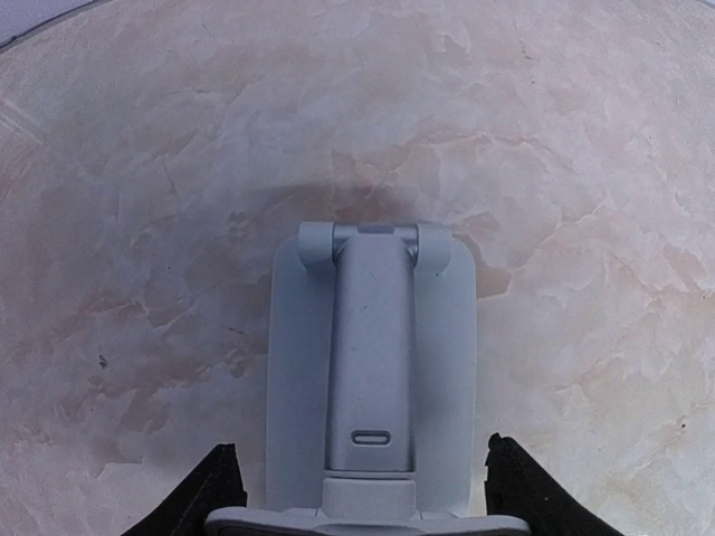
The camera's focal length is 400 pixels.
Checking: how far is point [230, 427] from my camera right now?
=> Roughly 12.5 cm.
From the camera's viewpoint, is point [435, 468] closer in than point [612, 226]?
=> Yes
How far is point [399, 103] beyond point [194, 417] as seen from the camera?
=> Depth difference is 2.3 cm.
